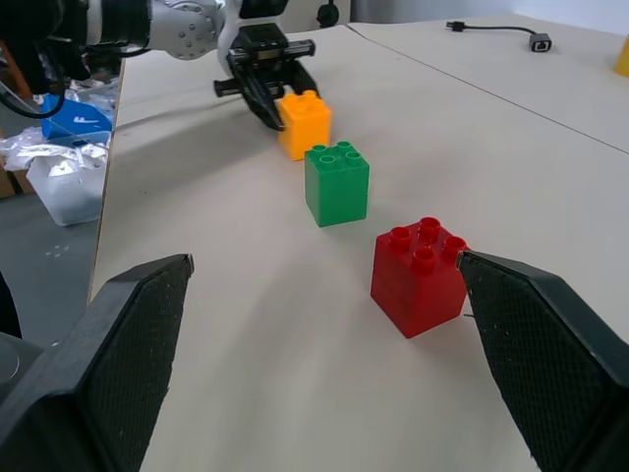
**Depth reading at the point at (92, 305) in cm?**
6.8

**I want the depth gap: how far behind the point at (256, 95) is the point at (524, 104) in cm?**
7.4

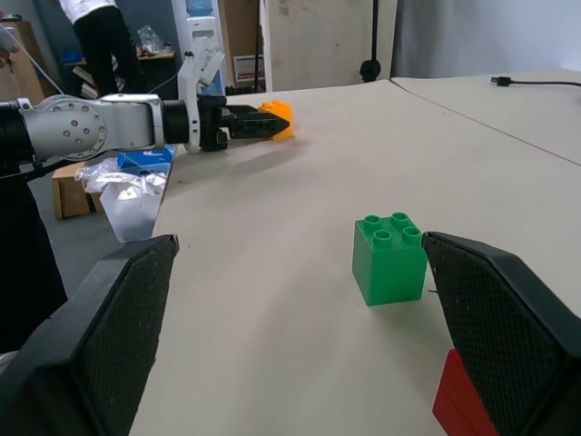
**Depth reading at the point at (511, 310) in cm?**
6.6

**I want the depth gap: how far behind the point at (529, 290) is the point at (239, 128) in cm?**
35.5

